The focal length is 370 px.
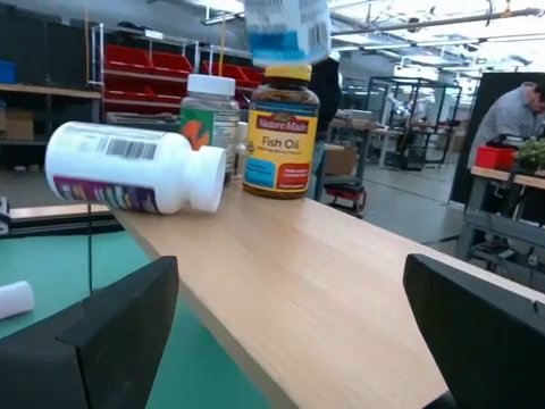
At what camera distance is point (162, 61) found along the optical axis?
4.090 metres

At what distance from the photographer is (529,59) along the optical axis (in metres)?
4.365

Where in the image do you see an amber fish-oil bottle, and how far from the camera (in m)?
[281,130], 0.365 m

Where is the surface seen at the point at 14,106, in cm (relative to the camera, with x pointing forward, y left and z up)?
(360.3, 264.4, 100.6)

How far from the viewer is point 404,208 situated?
446.1 cm

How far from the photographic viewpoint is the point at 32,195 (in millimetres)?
3034

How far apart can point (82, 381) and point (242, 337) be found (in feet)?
0.353

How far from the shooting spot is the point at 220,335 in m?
0.168

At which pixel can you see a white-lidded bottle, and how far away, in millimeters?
(208, 114), 366 millimeters

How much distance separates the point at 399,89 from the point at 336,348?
583.3 centimetres

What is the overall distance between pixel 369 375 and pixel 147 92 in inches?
170.64

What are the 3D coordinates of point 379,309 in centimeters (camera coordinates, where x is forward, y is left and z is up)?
(19.8, -5.7, -5.6)

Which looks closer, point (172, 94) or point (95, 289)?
point (95, 289)

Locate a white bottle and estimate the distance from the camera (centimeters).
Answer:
[135, 168], 27.7 centimeters

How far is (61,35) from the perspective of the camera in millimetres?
3696

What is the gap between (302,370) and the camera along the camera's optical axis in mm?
146

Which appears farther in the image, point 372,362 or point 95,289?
point 95,289

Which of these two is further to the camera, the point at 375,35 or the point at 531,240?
the point at 375,35

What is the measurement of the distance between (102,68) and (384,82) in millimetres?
3750

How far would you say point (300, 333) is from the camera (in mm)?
169
